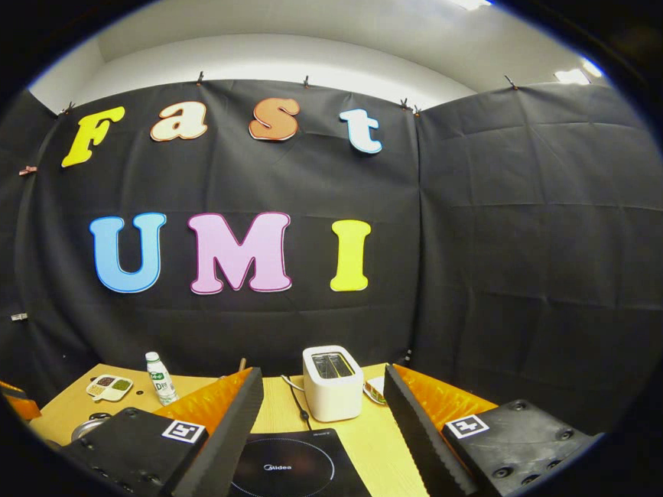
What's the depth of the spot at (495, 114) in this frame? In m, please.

0.717 m

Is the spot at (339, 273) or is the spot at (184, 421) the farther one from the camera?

the spot at (339, 273)

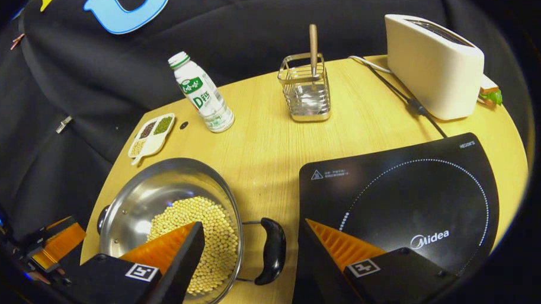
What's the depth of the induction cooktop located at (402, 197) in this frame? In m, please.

0.160 m

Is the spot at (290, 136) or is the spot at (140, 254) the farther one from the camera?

the spot at (290, 136)

